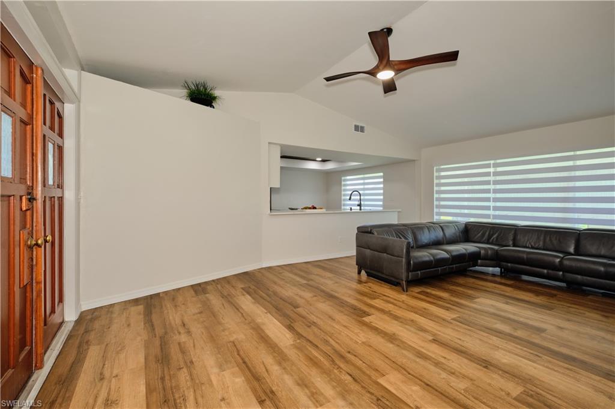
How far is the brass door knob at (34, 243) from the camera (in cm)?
163.7
